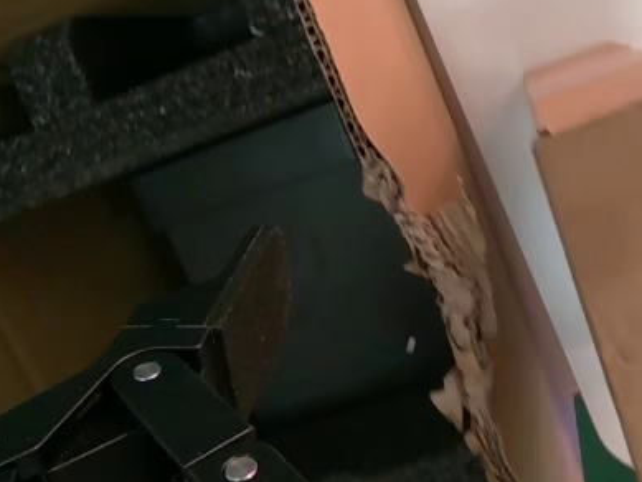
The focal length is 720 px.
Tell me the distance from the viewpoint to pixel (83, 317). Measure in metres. Approx. 0.457 metres
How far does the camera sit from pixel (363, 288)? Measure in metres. Approx. 0.487 metres
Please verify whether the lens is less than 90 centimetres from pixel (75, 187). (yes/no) Yes
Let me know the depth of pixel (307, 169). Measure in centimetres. Approx. 47.0 centimetres
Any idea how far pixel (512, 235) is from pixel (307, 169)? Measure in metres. Approx. 0.139 metres
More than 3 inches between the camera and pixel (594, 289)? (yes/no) Yes
